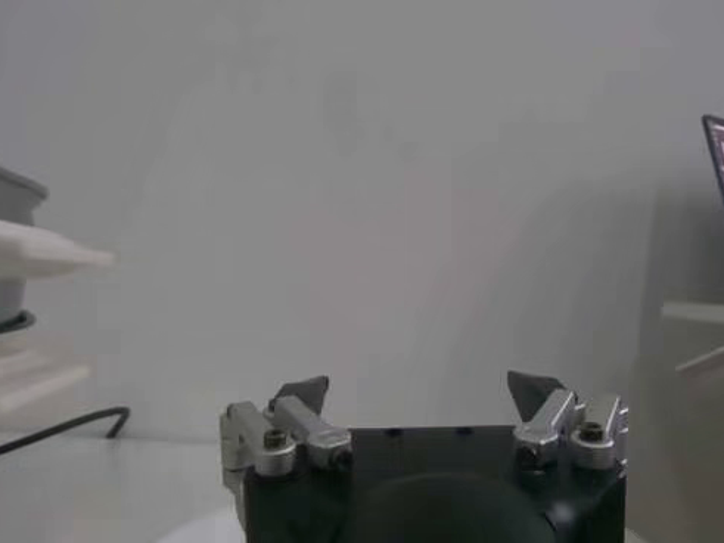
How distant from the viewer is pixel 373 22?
596 millimetres

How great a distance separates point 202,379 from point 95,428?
11.4cm

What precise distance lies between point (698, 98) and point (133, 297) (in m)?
0.81

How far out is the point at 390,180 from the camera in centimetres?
60.2

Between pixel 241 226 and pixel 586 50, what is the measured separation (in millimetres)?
522

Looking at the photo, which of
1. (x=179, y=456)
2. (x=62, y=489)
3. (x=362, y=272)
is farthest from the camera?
(x=362, y=272)

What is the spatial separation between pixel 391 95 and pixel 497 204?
19.2 cm

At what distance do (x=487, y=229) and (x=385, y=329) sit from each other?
0.18 metres

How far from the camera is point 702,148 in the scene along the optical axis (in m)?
0.68

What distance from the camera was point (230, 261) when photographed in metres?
0.57

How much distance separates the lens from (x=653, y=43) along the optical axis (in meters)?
0.67

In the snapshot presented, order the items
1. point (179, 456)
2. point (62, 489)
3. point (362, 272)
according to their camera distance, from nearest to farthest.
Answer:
point (62, 489), point (179, 456), point (362, 272)

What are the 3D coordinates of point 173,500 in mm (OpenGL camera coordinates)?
(-152, -185, -407)

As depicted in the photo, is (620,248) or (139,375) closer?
(139,375)

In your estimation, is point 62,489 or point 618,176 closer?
point 62,489

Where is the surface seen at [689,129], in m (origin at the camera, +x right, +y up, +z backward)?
(0.486, 0.212, -0.681)

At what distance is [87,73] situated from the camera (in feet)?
1.77

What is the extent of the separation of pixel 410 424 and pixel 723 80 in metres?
0.69

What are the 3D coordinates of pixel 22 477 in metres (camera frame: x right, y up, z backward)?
(-0.280, -0.171, -0.430)

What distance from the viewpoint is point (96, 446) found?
1.664 feet

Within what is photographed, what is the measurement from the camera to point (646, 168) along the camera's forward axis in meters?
0.67

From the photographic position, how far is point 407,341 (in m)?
0.60
